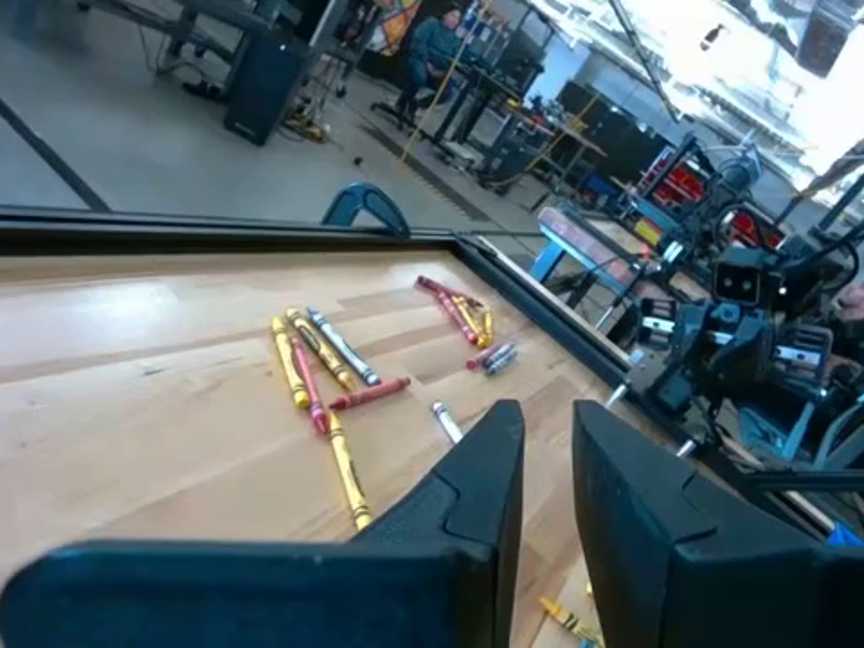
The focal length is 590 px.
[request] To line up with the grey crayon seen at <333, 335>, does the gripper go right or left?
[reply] left
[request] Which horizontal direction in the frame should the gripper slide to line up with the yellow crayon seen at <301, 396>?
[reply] left
